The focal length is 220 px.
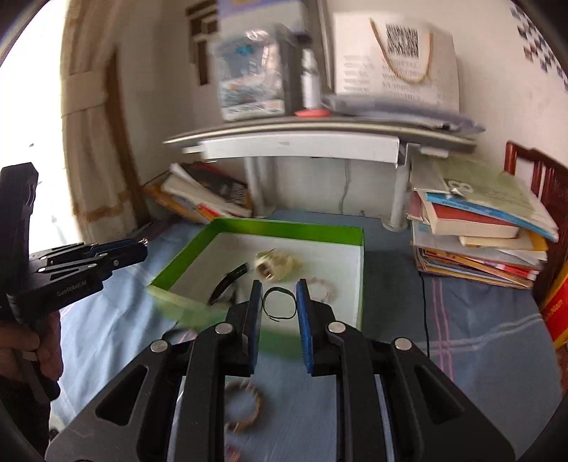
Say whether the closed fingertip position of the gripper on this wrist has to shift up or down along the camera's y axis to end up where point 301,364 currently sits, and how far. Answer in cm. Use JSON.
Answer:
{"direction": "down", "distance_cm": 12.2}

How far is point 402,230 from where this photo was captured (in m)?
0.442

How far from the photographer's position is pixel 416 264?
33.3 cm

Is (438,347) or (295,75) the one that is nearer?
(438,347)

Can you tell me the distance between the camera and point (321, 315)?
0.300 feet

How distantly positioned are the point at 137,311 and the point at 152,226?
301mm

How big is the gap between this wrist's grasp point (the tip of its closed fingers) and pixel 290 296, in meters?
0.202

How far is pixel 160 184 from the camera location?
54.4 cm

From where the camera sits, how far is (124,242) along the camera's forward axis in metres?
0.186

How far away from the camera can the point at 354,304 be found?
28.8 centimetres

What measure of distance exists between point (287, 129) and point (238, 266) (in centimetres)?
24.7

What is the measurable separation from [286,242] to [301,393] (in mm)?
253

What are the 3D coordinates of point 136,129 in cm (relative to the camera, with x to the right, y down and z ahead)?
(-39.4, -27.9, 45.5)

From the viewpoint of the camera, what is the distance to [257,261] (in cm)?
35.1

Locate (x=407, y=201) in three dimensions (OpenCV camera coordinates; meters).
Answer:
(0.272, -0.064, 0.413)

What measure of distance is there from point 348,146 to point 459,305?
0.962 ft

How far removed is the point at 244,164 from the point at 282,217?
18.3 cm

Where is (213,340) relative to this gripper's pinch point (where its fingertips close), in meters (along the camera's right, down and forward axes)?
(-0.026, 0.003, -0.060)

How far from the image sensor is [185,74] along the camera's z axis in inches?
18.62

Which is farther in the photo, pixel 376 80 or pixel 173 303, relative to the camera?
pixel 376 80

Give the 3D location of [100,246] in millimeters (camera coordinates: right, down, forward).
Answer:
(-175, 15, 158)

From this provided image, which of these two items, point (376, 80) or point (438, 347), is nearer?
point (438, 347)

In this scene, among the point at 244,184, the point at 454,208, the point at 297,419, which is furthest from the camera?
the point at 244,184

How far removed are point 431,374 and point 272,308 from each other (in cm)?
27.1

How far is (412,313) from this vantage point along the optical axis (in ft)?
0.848

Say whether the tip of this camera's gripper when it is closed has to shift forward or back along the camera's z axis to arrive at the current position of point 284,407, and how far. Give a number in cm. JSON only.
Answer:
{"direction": "forward", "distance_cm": 5.1}

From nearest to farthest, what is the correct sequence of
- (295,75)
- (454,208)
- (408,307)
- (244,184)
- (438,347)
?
(438,347), (454,208), (408,307), (295,75), (244,184)
